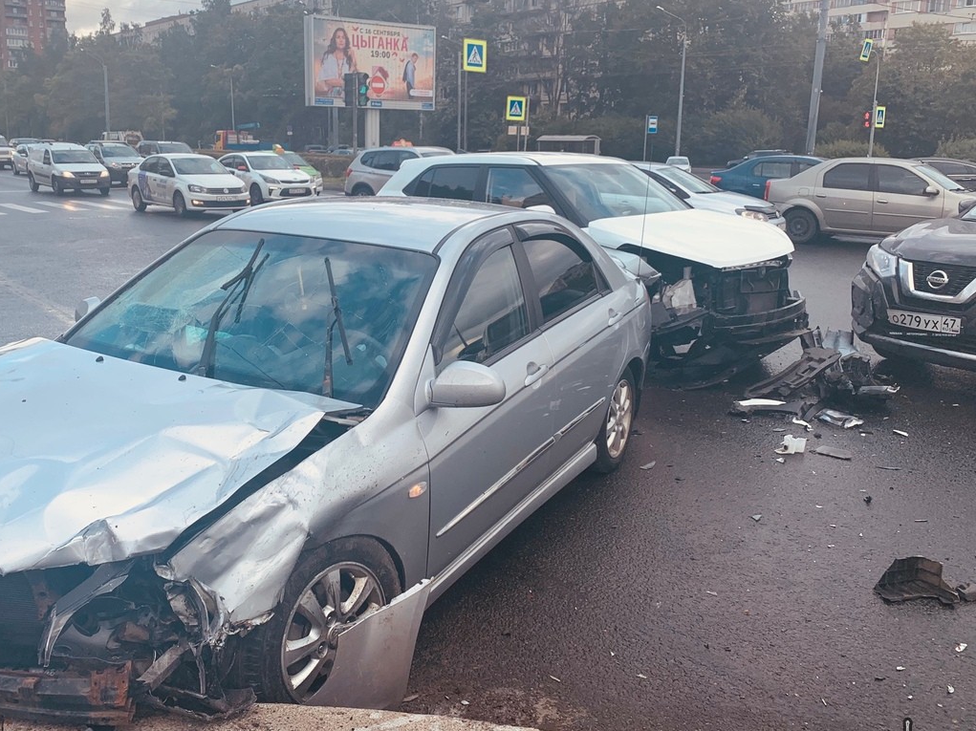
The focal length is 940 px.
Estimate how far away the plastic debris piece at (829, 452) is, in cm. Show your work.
Edge pixels: (814, 449), (851, 457)
Real span ≈ 24.4 cm
Apparent span = √((851 - 814)² + (457 - 449)²) = 38 px
Depth = focal length · real span / apparent span = 940 · 24.4 / 38 = 603.6 cm
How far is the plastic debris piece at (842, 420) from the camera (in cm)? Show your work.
Edge pixels: (818, 412), (861, 425)
Real span ≈ 31.8 cm
Apparent span = √((861 - 818)² + (425 - 412)²) = 45 px
Depth = focal length · real span / apparent span = 940 · 31.8 / 45 = 664.3 cm
